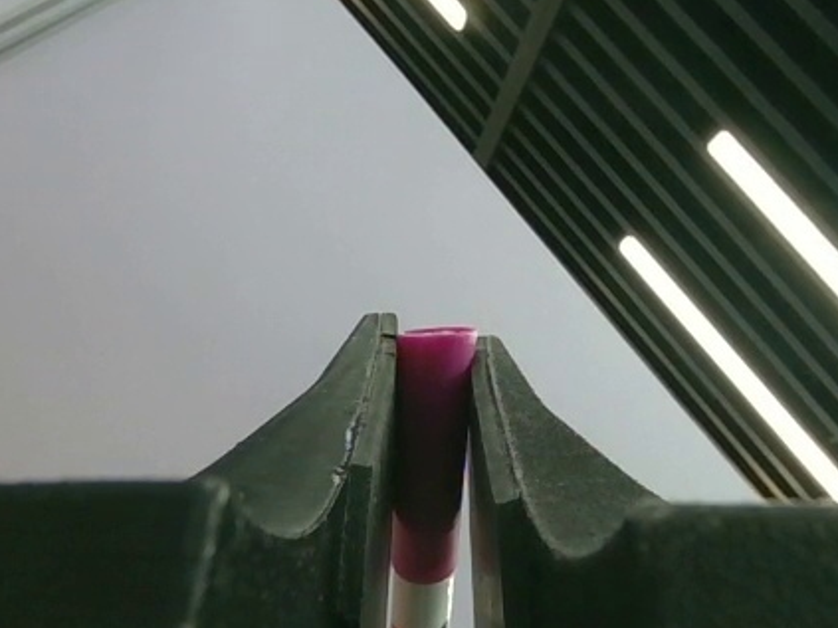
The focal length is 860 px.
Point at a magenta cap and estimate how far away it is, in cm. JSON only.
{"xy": [432, 349], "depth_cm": 13.1}
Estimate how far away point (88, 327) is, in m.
0.828
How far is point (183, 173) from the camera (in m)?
0.901
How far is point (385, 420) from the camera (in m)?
0.102
